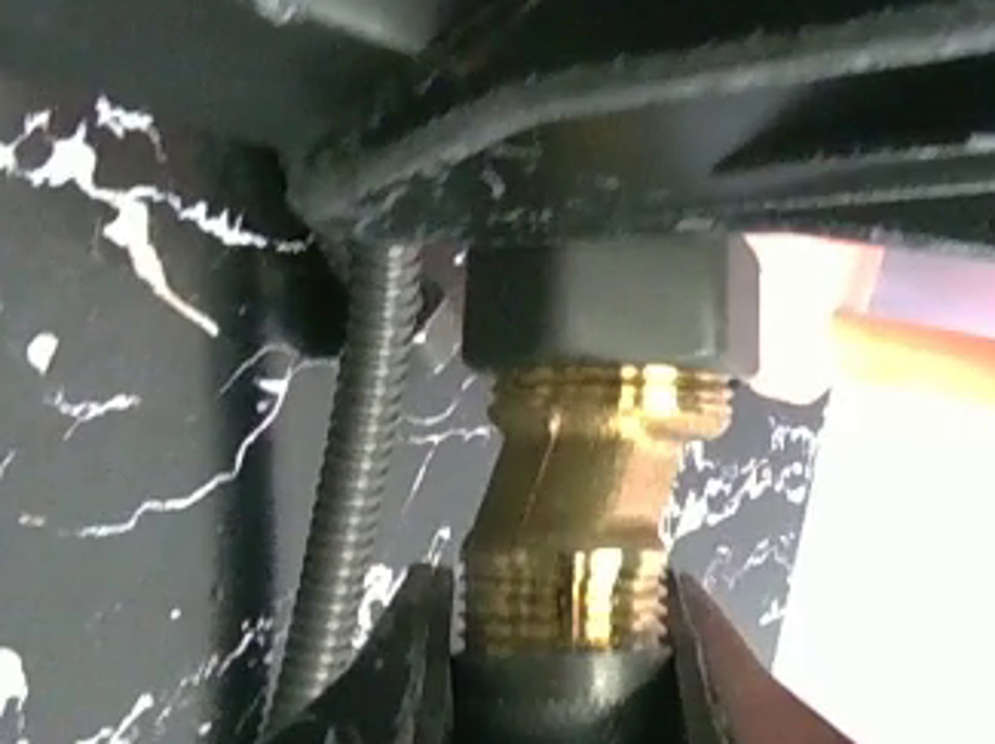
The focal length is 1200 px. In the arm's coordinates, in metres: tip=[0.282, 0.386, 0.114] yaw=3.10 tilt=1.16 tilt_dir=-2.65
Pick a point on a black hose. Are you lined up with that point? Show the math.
Black hose: at (384, 286)
Spot straight below the gripper: (15, 422)
Offset right in the picture ~ 0.067 m
Offset up in the picture ~ 0.008 m
Picture right, in the arm's axes = (cos(yaw), sin(yaw)) = (cos(3.10), sin(3.10)) = (-0.999, 0.042)
Picture up, in the arm's axes = (-sin(yaw), cos(yaw)) = (-0.042, -0.999)
Move = offset right * picture right + offset up * picture up = 0.067 * (-0.999, 0.042) + 0.008 * (-0.042, -0.999) = (-0.067, -0.005) m
Target = tip + move = (0.282, 0.386) + (-0.067, -0.005) = (0.215, 0.381) m
Distance to move = sqrt((-0.067)**2 + (-0.005)**2) = 0.067 m
Lined up (within 0.02 m)? 0.067 >= 0.02, so no
